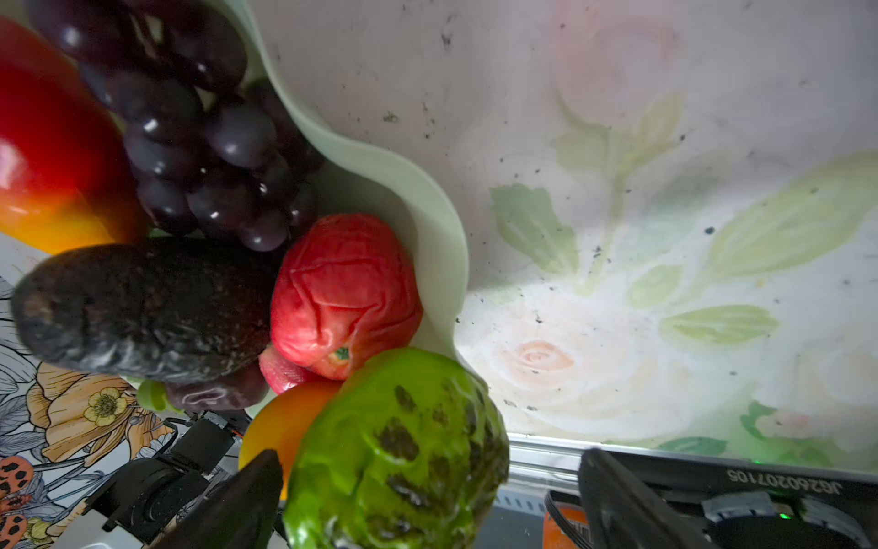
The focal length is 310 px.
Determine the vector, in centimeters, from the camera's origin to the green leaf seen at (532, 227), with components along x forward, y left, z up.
(13.9, -4.6, 2.7)
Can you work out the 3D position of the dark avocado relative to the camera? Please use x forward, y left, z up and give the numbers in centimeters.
(9.9, 8.8, -0.5)
